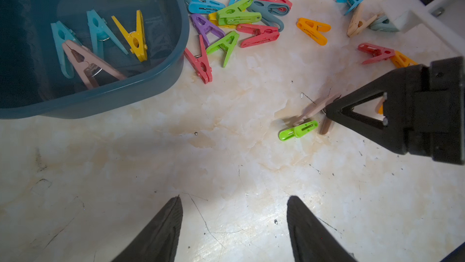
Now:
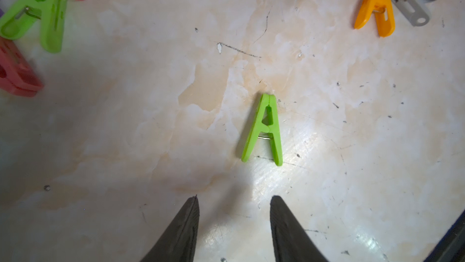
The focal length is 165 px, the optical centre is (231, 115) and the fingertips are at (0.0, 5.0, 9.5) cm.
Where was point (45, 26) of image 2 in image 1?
[227, 55]
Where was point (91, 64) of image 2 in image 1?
[236, 79]
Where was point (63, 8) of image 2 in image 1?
[233, 49]
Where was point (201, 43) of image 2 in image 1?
[293, 89]
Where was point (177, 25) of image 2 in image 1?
[283, 75]
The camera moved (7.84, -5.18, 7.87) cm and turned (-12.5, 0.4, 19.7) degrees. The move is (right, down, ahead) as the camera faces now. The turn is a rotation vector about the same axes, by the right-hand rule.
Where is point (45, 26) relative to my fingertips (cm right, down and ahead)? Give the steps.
Same point in image 1: (227, 55)
Lens distortion: small
Without the rotation = (227, 55) rotated by (12.5, -0.4, -19.7) degrees = (197, 17)
Shift in x = 197 - 45 = 152 px
Pixels from centre = 197 - 231 = -34 px
Depth = (focal length * move right - pixels from centre * move ahead) / shift = (165 * 7.84 - (-34) * 7.87) / 152 = (1293.6 - (-267.58)) / 152 = 1561.18 / 152 = 10.3 cm
Right of the camera ~ -11.6 cm
Down from the camera ~ -5.2 cm
From the fingertips = (right, down, depth) - fingertips = (-11.6, -5.2, 10.3) - (0.0, 5.0, 9.5) = (-11.6, -10.2, 0.8) cm
Is that point where the fingertips would close? no
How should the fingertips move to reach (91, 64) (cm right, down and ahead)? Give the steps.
Same point in image 1: (236, 79)
Lens distortion: small
Without the rotation = (236, 79) rotated by (12.5, -0.4, -19.7) degrees = (215, 40)
Shift in x = 215 - 91 = 124 px
Pixels from centre = 215 - 231 = -16 px
Depth = (focal length * move right - pixels from centre * move ahead) / shift = (165 * 7.84 - (-16) * 7.87) / 124 = (1293.6 - (-125.92)) / 124 = 1419.52 / 124 = 11.4 cm
Right of the camera ~ -9.7 cm
Down from the camera ~ -3.3 cm
From the fingertips = (right, down, depth) - fingertips = (-9.7, -3.3, 11.4) - (0.0, 5.0, 9.5) = (-9.7, -8.3, 1.9) cm
Is that point where the fingertips would close? no
